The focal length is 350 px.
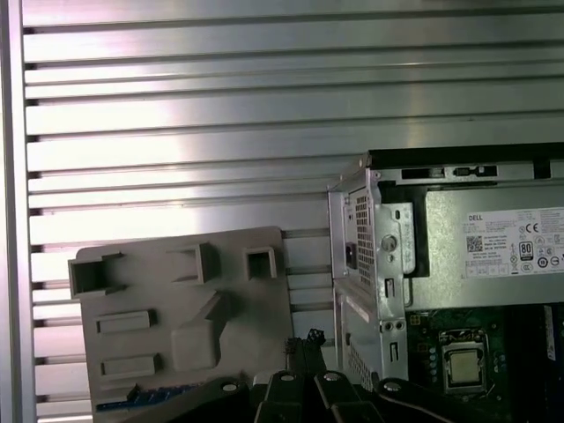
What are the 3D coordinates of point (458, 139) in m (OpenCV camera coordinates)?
(0.199, -0.086, 0.387)

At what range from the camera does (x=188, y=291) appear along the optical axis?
0.367 metres

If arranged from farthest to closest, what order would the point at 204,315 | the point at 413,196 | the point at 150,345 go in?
the point at 150,345 → the point at 204,315 → the point at 413,196

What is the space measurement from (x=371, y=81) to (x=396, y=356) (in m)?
0.297

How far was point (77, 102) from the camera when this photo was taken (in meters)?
0.380

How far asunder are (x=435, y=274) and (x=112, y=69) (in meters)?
0.382

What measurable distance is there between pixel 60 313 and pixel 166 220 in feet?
0.494

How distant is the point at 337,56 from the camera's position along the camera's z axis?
387mm

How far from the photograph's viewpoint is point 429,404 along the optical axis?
0.097m

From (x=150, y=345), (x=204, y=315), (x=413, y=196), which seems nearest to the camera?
(x=413, y=196)

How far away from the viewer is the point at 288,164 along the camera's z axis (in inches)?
15.01

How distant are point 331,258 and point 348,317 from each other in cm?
8.7

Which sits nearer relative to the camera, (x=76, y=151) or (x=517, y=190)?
(x=517, y=190)

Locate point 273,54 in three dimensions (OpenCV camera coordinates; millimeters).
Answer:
(-8, -180, 385)

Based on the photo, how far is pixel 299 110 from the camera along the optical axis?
1.259 ft

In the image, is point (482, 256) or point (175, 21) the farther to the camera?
point (175, 21)

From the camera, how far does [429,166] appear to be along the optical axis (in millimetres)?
214

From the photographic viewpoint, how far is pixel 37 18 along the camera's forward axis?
383 mm

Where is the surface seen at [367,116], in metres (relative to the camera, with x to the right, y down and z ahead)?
(0.096, -0.110, 0.385)

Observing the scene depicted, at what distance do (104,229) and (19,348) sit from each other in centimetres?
15.5

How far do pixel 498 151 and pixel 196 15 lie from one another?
0.339 meters

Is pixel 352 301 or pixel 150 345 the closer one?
pixel 352 301

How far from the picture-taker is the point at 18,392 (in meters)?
0.367
